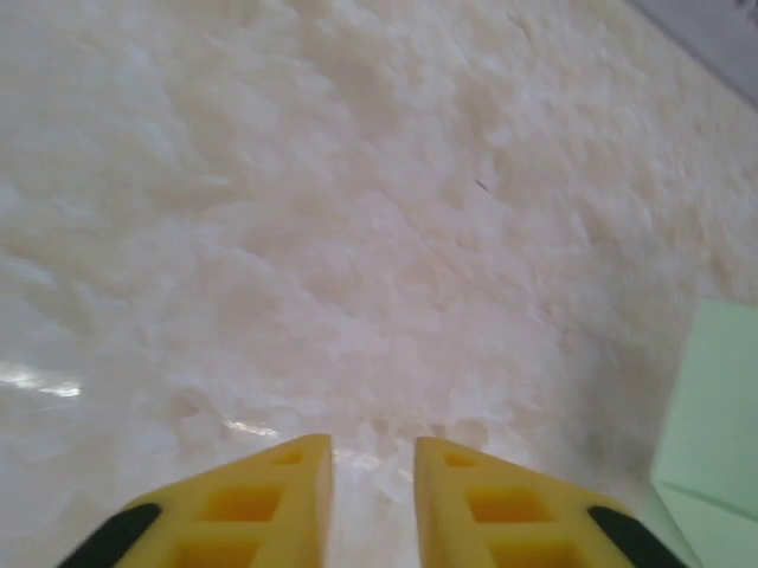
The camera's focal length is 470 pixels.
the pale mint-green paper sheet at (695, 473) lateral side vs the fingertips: right
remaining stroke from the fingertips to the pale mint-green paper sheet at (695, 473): 9cm
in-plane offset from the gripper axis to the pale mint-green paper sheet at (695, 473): 15cm to the right and 10cm down
